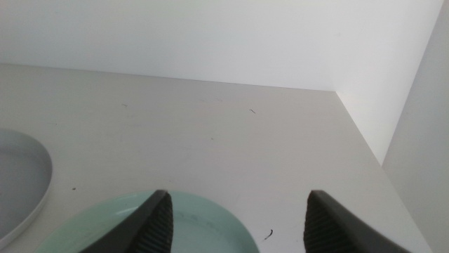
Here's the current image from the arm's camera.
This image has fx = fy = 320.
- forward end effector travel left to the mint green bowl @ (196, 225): 6in
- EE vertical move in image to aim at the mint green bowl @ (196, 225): Down
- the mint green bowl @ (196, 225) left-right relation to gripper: Left
